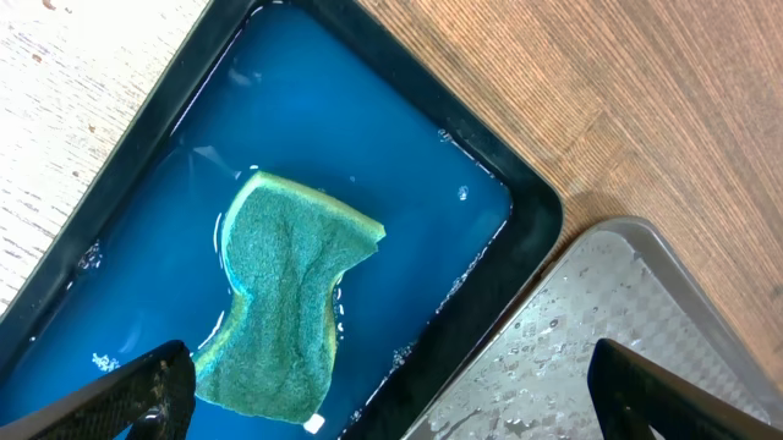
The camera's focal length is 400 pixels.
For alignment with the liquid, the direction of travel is left.
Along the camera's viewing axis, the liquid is 0.198 m out.
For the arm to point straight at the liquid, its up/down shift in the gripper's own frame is 0.024 m up.
